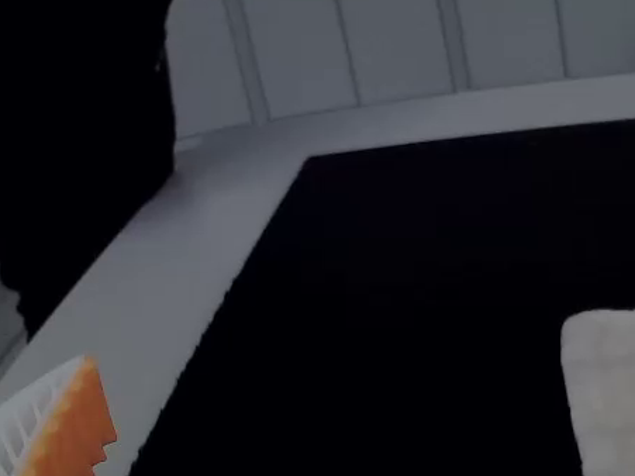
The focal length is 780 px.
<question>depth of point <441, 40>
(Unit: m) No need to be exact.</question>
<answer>3.55 m</answer>
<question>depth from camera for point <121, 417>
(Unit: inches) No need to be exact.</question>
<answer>21 in</answer>
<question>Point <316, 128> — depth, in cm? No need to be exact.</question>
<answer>109 cm</answer>
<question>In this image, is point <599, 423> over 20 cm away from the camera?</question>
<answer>yes</answer>
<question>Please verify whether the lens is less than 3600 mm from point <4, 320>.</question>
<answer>yes</answer>
